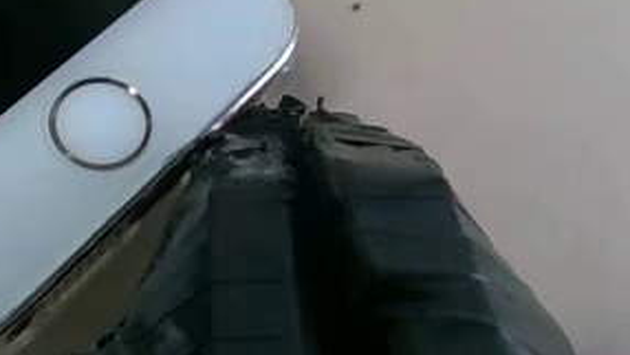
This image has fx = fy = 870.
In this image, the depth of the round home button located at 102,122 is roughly 9.5 cm.
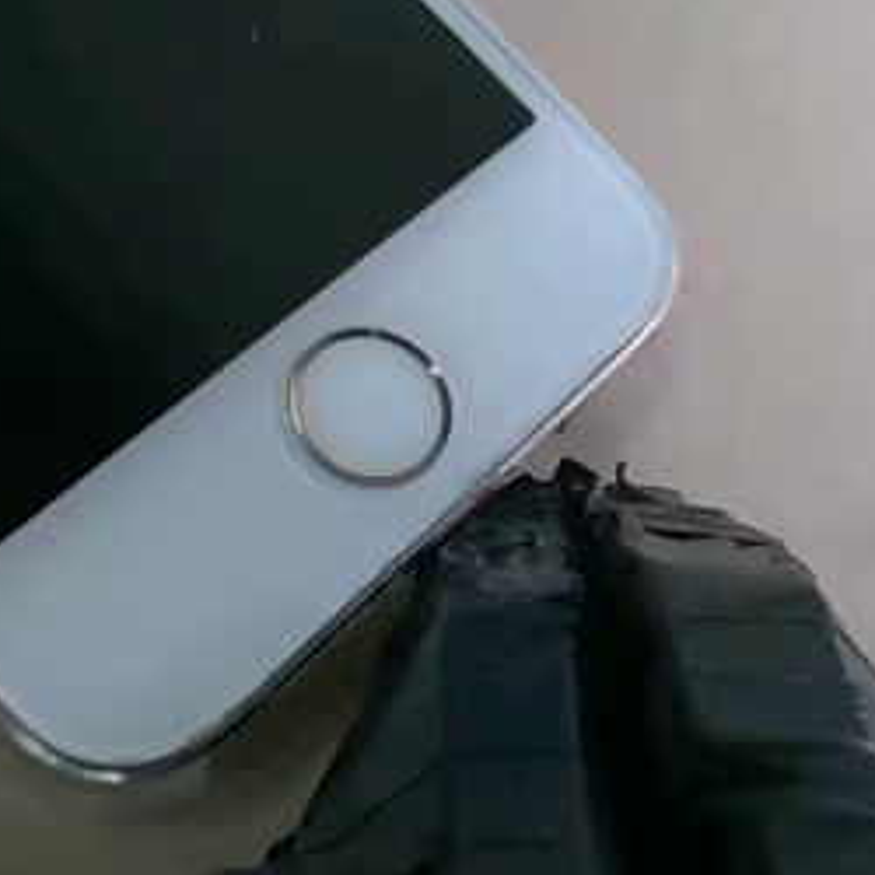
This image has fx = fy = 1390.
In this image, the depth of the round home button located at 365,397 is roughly 9.1 cm.
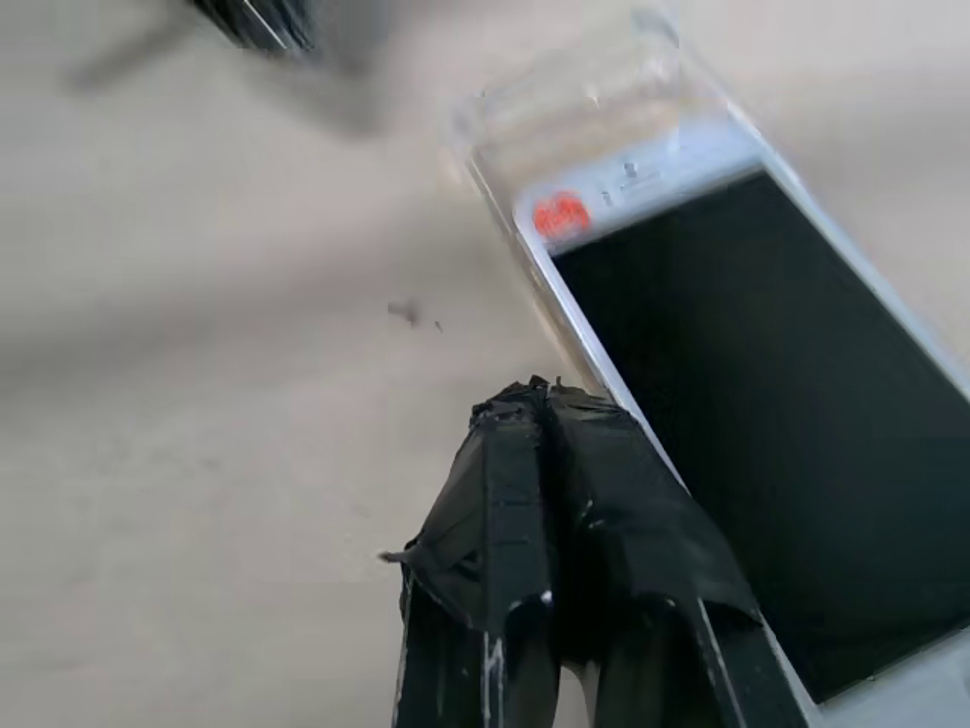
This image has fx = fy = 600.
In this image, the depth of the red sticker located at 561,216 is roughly 13.0 cm.
